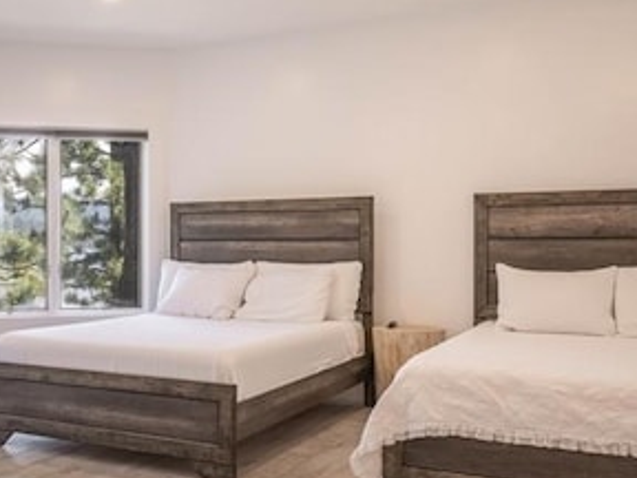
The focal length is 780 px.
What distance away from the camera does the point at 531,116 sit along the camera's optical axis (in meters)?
5.14

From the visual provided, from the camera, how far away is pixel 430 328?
5159 millimetres

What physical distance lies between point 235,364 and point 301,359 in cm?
75

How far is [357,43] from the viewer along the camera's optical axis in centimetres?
553

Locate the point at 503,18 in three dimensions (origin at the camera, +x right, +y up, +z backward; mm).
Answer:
(1114, 1370, -5191)

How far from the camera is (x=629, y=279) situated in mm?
4505

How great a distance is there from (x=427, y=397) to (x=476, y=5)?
9.68 ft

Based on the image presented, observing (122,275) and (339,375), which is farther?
(122,275)

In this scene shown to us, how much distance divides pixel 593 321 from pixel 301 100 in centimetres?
246

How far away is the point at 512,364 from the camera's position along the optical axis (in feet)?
10.9

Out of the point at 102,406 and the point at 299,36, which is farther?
the point at 299,36

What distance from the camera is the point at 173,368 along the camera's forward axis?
3625mm

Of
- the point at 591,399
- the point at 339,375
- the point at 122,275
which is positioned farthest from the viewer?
the point at 122,275

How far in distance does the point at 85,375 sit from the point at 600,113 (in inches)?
132

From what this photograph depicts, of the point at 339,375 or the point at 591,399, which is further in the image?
the point at 339,375

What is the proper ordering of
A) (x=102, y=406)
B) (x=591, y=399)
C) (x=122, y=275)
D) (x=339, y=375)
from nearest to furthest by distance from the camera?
(x=591, y=399), (x=102, y=406), (x=339, y=375), (x=122, y=275)

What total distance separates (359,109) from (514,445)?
2.94 meters

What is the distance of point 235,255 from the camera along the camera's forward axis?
560 centimetres

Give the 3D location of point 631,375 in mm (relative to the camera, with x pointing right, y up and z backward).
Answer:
(1135, -509, -3144)

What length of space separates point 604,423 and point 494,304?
198 cm

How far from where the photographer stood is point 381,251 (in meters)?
5.45

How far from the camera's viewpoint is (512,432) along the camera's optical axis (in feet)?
10.3

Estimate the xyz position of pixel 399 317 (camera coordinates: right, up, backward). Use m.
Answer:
(0.51, -0.53, -5.37)
